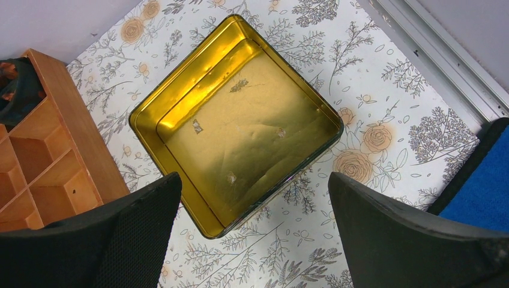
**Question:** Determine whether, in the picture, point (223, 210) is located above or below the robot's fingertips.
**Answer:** Below.

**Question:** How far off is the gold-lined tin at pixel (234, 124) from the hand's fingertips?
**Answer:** About 16.6 centimetres.

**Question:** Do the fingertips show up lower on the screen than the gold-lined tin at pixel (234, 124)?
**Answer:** Yes.

